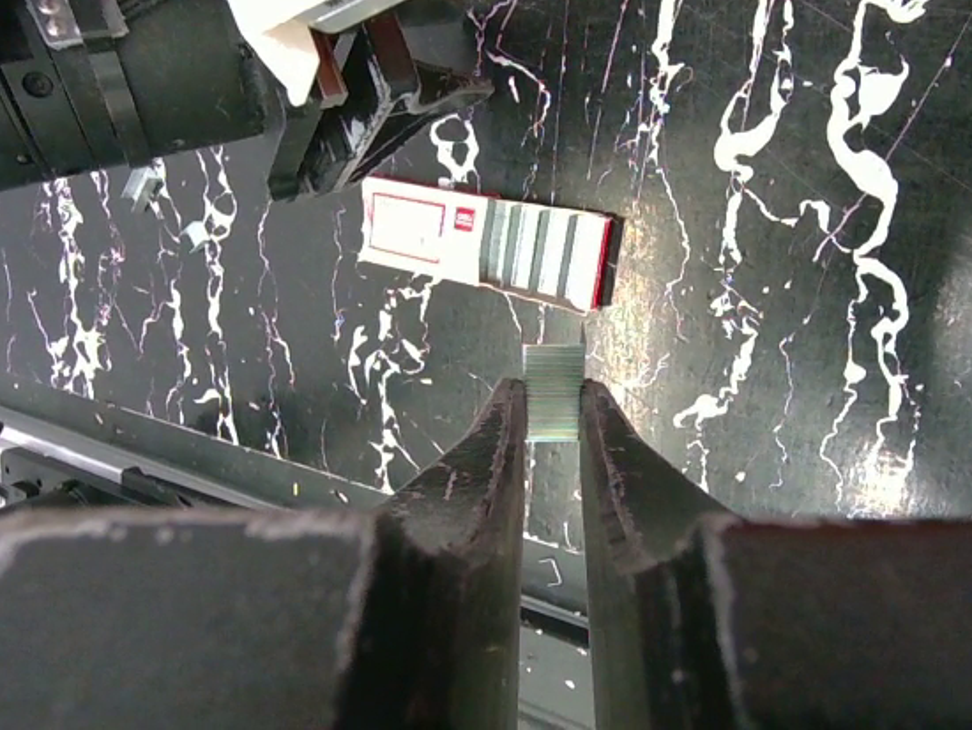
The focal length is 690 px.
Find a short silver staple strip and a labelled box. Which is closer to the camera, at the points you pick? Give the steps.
Short silver staple strip: at (555, 363), depth ≈ 14.2 cm
Labelled box: at (488, 244), depth ≈ 29.8 cm
Comparison: 14.2 < 29.8
Answer: short silver staple strip
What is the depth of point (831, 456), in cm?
25.6
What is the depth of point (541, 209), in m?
0.288
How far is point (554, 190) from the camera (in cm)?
29.1
